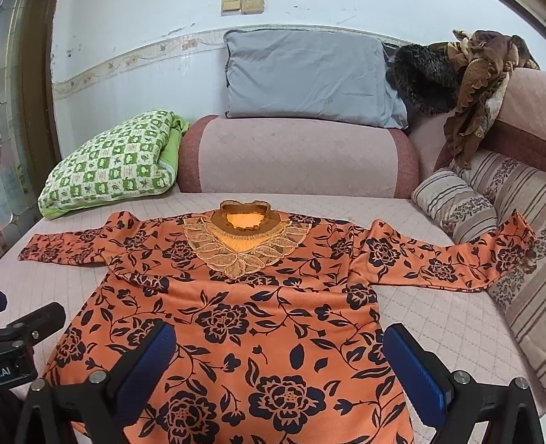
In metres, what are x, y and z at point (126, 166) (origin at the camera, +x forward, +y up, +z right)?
(0.623, 0.169, -0.421)

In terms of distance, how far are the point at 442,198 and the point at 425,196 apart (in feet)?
0.204

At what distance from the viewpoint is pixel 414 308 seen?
332 mm

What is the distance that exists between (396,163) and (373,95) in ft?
0.858

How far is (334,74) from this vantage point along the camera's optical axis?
2.430ft

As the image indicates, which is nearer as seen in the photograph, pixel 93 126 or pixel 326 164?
pixel 326 164

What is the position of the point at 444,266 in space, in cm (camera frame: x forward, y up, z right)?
(41.4, -8.2, 34.7)

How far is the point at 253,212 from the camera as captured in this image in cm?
57.5

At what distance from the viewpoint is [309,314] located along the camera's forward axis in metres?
0.327

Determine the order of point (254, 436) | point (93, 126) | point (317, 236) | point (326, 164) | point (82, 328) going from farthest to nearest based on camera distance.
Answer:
point (93, 126) > point (326, 164) > point (317, 236) > point (82, 328) > point (254, 436)

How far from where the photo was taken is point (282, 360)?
0.262 meters

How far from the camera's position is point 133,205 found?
2.154 feet

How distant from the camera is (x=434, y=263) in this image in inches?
16.75

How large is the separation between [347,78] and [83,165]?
2.950 ft

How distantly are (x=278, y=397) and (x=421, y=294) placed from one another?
28.9 centimetres

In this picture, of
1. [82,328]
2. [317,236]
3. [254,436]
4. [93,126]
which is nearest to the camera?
[254,436]

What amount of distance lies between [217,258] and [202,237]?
81 mm

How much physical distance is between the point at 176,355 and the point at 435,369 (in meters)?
0.279

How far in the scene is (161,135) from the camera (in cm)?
72.4

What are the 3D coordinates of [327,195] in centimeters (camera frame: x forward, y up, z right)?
(76.1, 8.4, 16.7)

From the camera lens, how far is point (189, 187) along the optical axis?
0.778 m

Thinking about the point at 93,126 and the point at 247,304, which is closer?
the point at 247,304

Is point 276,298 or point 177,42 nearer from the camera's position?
point 276,298
